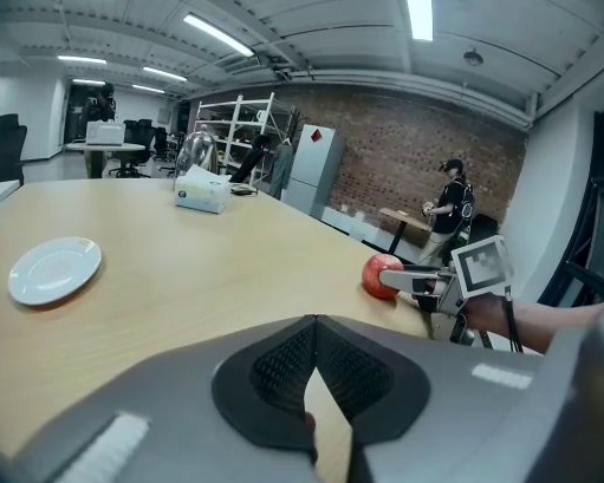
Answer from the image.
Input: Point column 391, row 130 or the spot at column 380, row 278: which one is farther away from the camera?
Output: Point column 391, row 130
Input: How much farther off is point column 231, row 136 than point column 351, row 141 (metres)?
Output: 0.60 m
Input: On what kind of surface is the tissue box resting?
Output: The tissue box is resting on a light wood-coloured tabletop.
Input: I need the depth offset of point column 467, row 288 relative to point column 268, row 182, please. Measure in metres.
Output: -3.14 m
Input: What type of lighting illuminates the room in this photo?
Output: The room is illuminated by bright, elongated lights mounted on the ceiling.
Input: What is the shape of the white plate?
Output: Round
